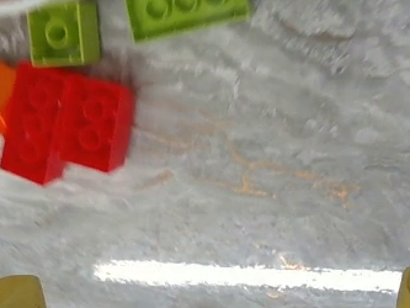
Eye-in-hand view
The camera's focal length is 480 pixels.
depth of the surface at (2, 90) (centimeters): 26.7
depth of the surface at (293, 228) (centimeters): 26.1
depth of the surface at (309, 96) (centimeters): 24.4
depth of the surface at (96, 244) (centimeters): 29.7
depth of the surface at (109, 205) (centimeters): 28.9
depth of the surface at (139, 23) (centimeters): 25.0
